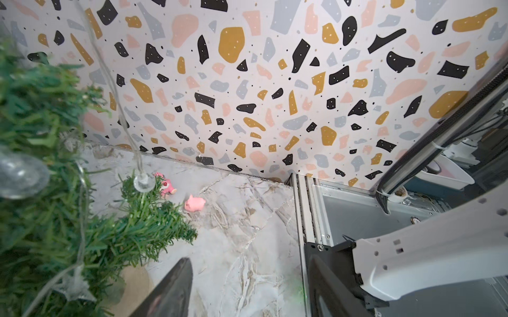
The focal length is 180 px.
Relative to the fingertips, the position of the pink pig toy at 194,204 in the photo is higher.
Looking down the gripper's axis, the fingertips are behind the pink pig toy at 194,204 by 273 millimetres.
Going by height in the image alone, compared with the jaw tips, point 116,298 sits lower.
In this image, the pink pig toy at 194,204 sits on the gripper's left.
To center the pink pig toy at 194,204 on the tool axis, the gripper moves 132 millimetres left and 178 millimetres down.
